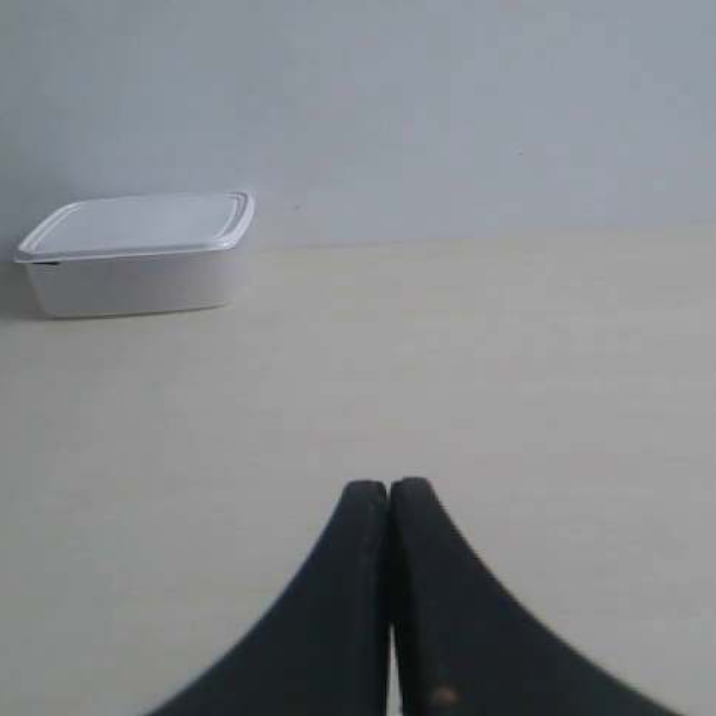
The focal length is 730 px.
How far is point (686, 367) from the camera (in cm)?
49.5
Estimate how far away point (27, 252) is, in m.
0.607
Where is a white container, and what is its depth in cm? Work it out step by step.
Position in the image: (140, 254)
Edges: (18, 262), (239, 249)
Size in the image = √((239 - 18)² + (262 - 249)²) = 221 px
Real size ≈ 17.8 cm
Depth = focal length · real size / size in the image = 730 · 17.8 / 221 = 58.8 cm
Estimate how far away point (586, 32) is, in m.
0.614
